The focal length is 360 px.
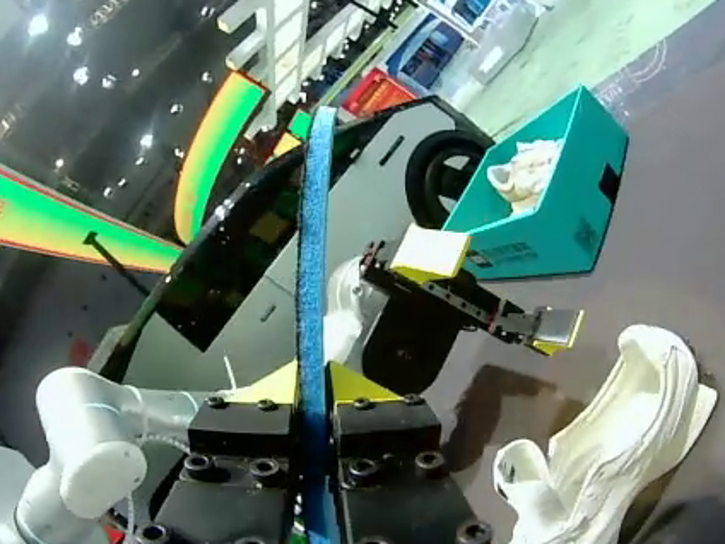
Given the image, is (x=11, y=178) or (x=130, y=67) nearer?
(x=11, y=178)

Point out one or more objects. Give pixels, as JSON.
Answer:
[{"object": "insole", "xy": [317, 284]}]

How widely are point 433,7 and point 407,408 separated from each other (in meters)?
7.988

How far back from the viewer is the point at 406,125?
2849mm

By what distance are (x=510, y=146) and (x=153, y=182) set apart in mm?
7623

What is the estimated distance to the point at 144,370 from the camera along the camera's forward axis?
7.737 ft

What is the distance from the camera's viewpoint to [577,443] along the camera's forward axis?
0.239 meters

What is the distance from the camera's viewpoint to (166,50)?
4.845 meters

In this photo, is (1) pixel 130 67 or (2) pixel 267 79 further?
(2) pixel 267 79

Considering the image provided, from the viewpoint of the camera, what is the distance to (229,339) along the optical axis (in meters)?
2.509

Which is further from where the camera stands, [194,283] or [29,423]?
[29,423]

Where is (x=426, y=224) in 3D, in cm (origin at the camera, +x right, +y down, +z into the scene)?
(51.6, -36.6, 285.2)

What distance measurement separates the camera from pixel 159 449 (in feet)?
7.402

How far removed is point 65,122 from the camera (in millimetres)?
4011

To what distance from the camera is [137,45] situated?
4245mm

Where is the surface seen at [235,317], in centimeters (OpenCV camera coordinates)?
(-92.0, 34.5, 252.6)

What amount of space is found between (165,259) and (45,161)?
130.84 inches

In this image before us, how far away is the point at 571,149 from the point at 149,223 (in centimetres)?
797.9
